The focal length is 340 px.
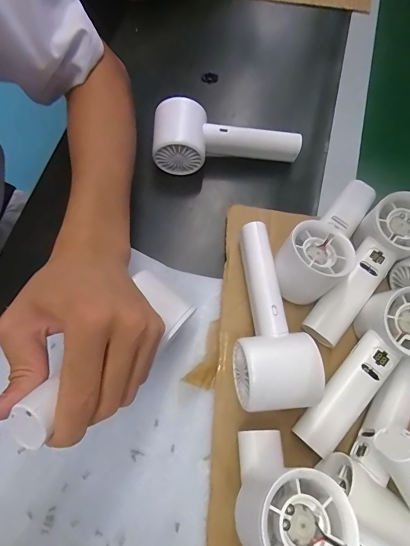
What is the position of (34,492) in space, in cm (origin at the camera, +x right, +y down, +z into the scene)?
(-13.4, 17.2, 26.5)

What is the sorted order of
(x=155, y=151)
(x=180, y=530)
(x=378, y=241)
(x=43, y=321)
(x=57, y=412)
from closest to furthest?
(x=57, y=412) → (x=43, y=321) → (x=180, y=530) → (x=378, y=241) → (x=155, y=151)

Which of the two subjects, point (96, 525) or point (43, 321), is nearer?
point (43, 321)

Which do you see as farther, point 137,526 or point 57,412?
point 137,526

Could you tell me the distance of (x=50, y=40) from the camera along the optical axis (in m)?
0.270

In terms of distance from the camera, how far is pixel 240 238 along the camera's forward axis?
0.330 m

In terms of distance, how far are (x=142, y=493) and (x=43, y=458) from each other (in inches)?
3.34

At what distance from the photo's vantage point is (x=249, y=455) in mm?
256

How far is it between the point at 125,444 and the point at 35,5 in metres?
0.352

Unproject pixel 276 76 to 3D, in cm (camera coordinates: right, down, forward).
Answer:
(11.3, -30.9, 53.1)

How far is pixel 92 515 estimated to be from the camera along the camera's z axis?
0.851ft

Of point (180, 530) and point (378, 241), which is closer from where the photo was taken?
point (180, 530)

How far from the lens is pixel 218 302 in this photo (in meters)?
0.318

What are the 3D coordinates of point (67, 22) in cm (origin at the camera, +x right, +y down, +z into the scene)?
(-11.5, -20.9, 28.1)

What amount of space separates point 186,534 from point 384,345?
0.699 feet

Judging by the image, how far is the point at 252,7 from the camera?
0.504 meters

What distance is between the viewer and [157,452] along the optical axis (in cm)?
27.7

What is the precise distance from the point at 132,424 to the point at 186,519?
81 millimetres

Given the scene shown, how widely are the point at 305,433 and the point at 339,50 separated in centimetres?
47.6

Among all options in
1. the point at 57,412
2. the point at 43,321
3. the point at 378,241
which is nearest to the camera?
the point at 57,412

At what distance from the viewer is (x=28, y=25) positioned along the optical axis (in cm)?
25.5

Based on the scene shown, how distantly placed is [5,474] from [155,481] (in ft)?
0.391

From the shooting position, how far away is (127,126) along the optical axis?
32.1cm
